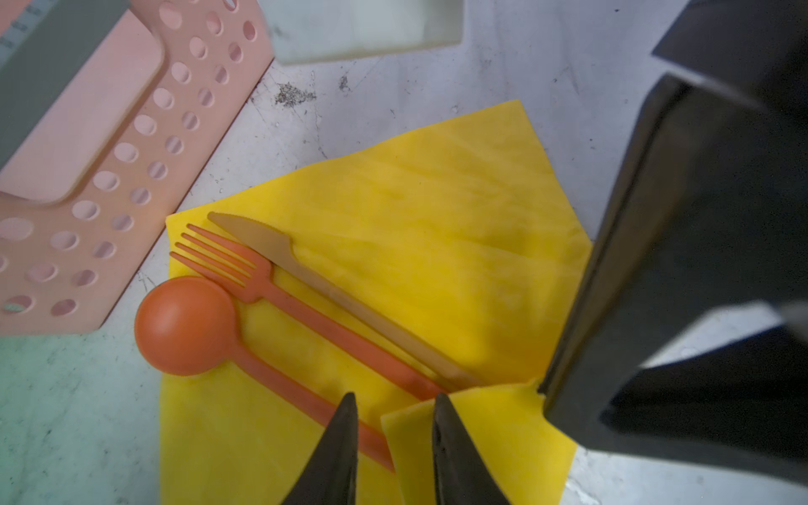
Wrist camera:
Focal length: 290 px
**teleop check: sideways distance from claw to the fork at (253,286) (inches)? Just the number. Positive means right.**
-2.7

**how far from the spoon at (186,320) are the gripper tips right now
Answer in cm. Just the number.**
9.9

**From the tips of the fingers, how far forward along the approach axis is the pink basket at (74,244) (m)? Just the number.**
0.055

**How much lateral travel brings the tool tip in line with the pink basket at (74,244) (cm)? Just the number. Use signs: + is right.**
-14.4

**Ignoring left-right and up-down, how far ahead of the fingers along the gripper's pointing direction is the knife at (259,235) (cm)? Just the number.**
7.3

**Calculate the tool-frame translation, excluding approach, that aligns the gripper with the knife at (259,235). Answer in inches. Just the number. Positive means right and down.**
(-2.7, -1.1)

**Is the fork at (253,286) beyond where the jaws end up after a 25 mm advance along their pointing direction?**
yes

